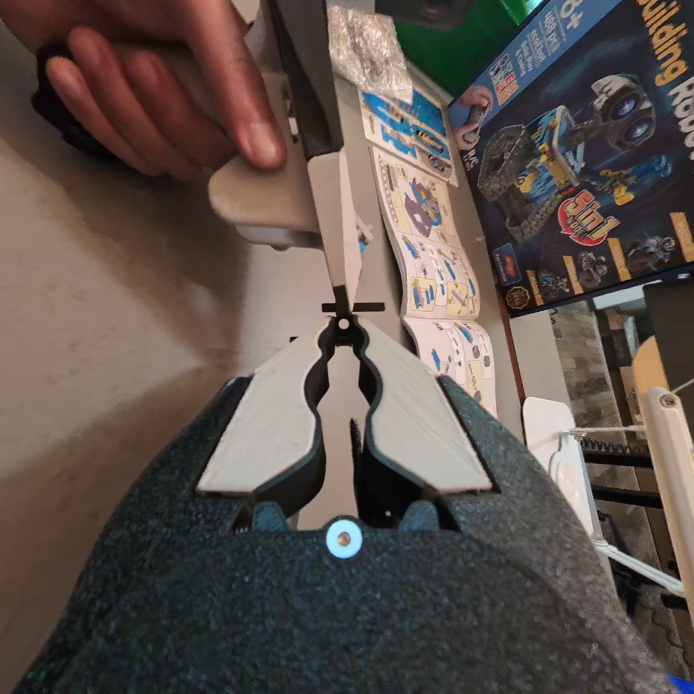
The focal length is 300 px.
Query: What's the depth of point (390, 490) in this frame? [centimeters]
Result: 7.1
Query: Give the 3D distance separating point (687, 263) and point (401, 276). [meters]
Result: 0.266
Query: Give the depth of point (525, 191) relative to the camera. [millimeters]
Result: 375
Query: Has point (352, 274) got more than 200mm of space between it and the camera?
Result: No
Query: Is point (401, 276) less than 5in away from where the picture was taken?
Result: No
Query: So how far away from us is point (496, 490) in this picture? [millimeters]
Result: 63
